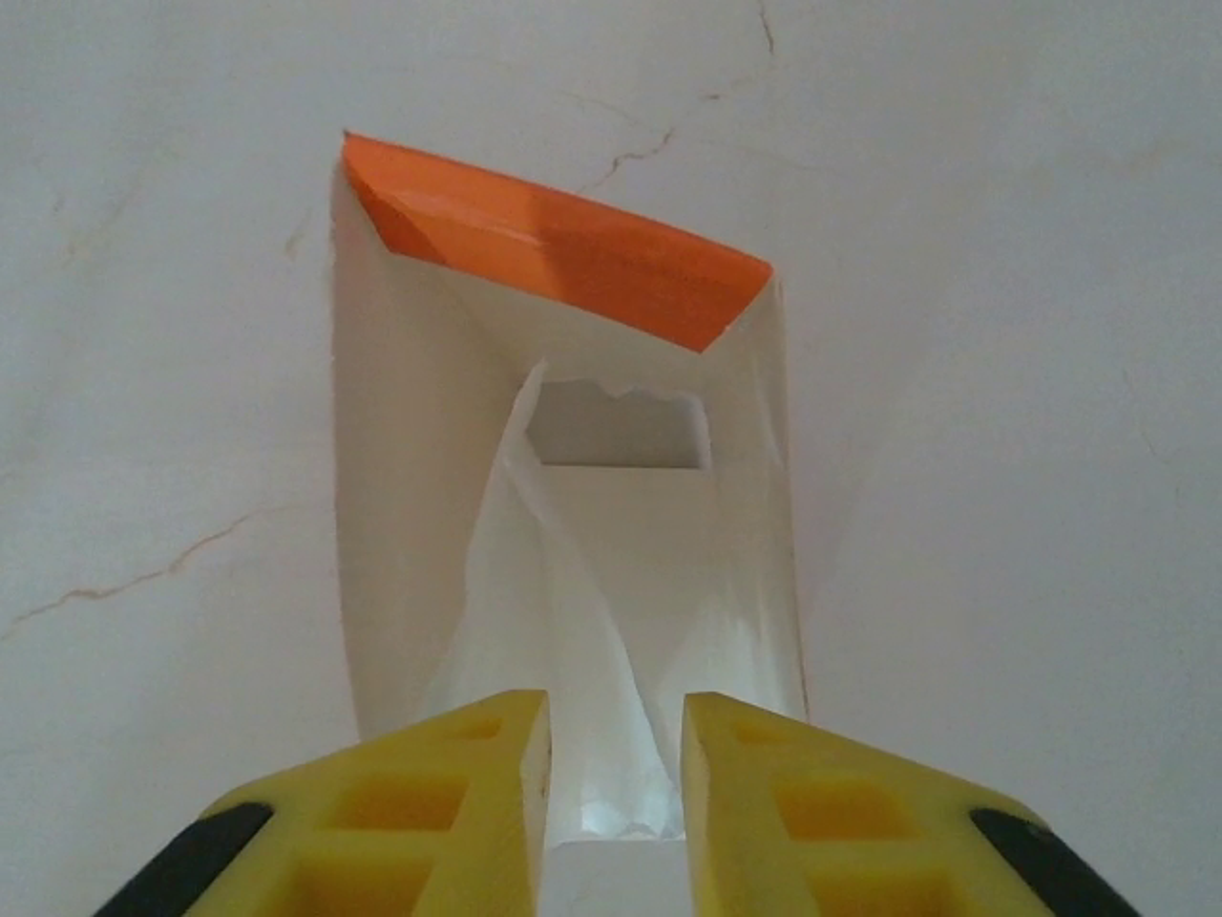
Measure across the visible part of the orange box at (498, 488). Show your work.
Actual span ≈ 12.7 cm
Edge pixels: (336, 497), (786, 473)
Apparent span = √((786 - 336)² + (497 - 473)²) = 451 px
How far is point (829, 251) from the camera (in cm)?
22.8
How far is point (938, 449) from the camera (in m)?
0.227
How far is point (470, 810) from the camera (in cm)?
6.4
